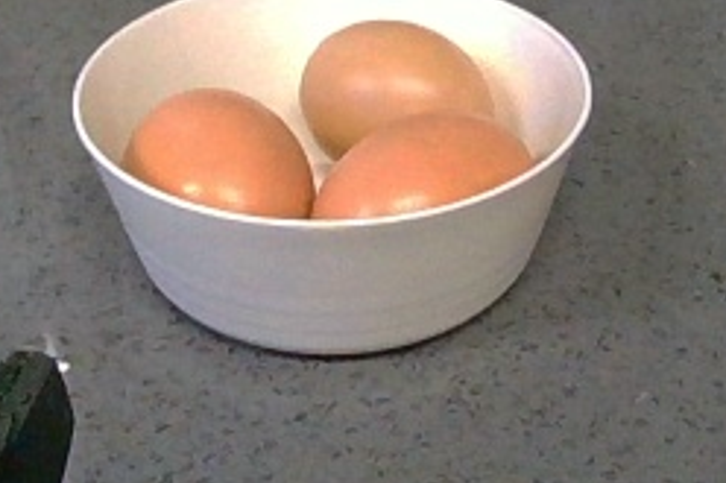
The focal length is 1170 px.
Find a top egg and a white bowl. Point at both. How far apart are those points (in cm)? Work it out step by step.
Top egg: pixel (376, 71), depth ~ 28.6 cm
White bowl: pixel (297, 288), depth ~ 23.2 cm
Difference in the image plane ~ 4.8 cm
Depth difference = 28.6 - 23.2 = 5.4 cm
Straight-line distance = sqrt(difference in the image plane**2 + depth difference**2) = sqrt(4.8**2 + 5.4**2) = 7.2 cm
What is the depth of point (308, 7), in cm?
31.5
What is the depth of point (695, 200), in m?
0.311
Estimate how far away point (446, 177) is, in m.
0.243
